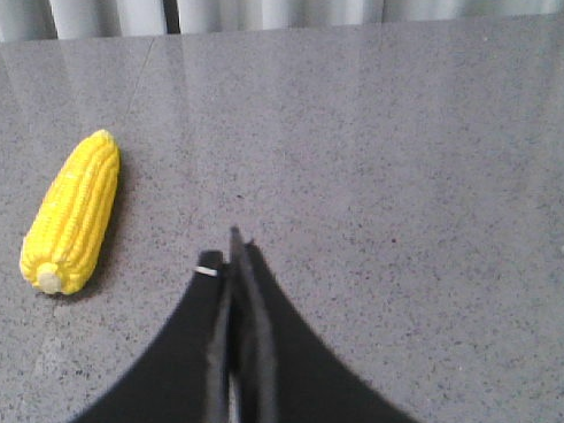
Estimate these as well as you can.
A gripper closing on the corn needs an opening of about 4.8cm.
